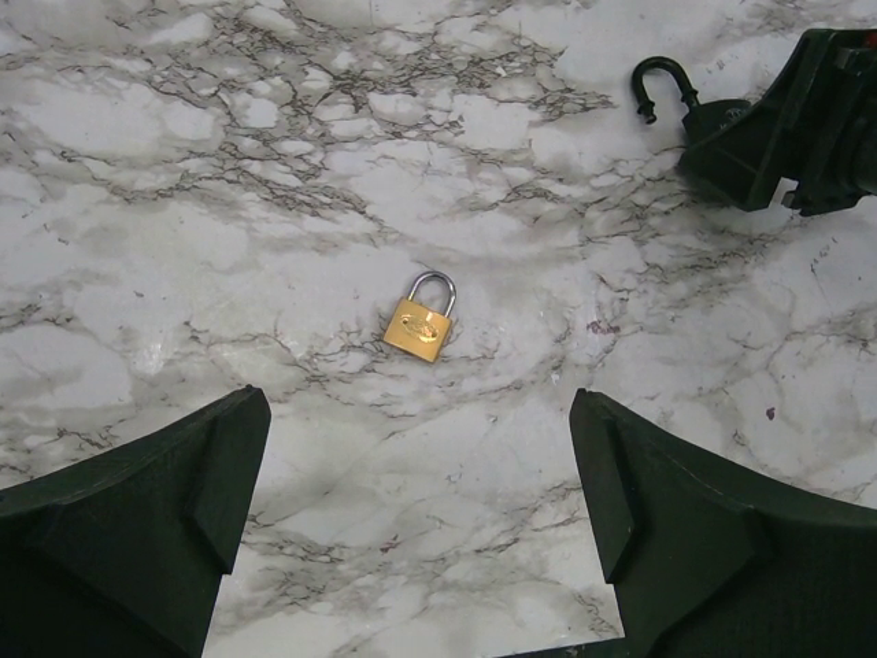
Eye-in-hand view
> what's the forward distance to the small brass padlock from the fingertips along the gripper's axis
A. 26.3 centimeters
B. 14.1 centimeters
B. 14.1 centimeters
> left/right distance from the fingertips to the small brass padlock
0.9 centimeters left
